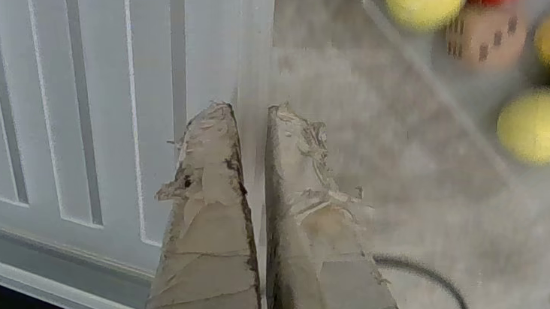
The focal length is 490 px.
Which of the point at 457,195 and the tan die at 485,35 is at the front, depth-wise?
the tan die at 485,35

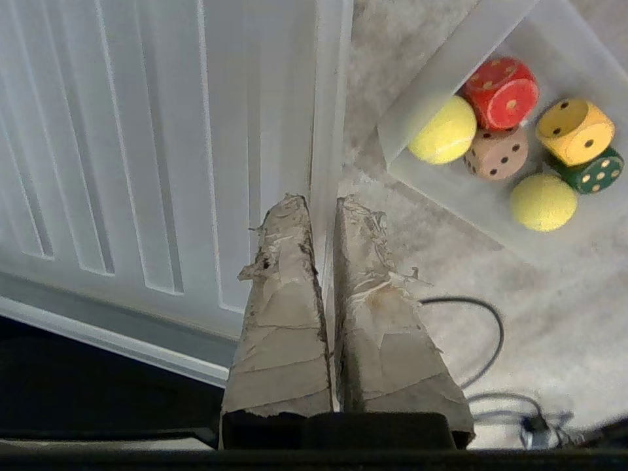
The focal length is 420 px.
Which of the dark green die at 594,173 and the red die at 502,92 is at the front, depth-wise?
the red die

